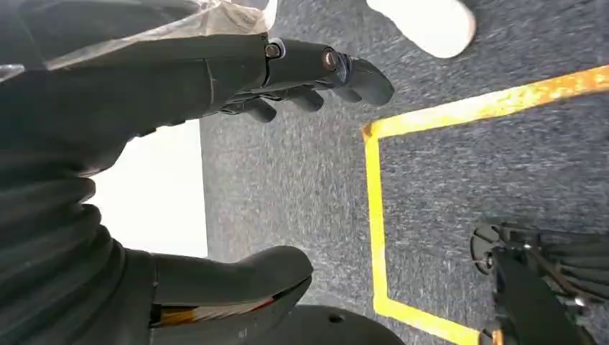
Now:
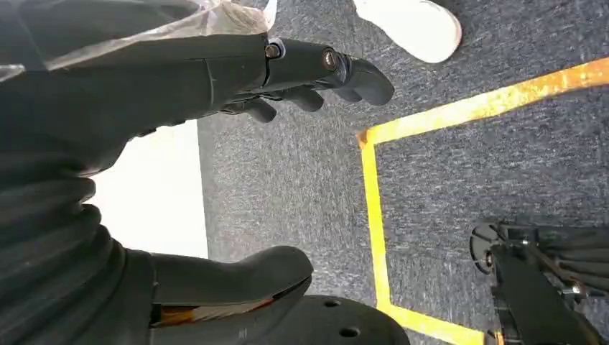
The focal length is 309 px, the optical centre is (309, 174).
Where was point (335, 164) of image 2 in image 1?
[337, 156]
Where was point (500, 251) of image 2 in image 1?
[501, 253]
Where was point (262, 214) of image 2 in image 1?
[262, 202]
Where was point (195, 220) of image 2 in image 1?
[195, 204]
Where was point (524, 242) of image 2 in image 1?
[526, 246]
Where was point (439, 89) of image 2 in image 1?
[448, 85]
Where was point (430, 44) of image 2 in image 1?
[441, 37]
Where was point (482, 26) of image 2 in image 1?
[496, 22]
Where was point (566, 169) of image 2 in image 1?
[574, 174]
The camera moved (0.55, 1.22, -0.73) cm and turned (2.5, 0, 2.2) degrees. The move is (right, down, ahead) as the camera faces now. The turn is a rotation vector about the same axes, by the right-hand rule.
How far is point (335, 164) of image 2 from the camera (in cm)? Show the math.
Same point in image 1: (337, 156)
Lens distortion: small
With the camera's turn undone = (337, 156) rotated by (-2.5, 0, -2.2) degrees = (337, 168)
Shift in y = 168 - 164 = 4 px, too small to triangulate
Estimated depth: about 85.7 cm
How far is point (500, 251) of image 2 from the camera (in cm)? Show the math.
Same point in image 1: (501, 253)
Lens distortion: small
With the camera's turn undone = (501, 253) rotated by (-2.5, 0, -2.2) degrees = (506, 260)
Shift in y = 260 - 251 = 9 px, too small to triangulate
Estimated depth: about 46.1 cm
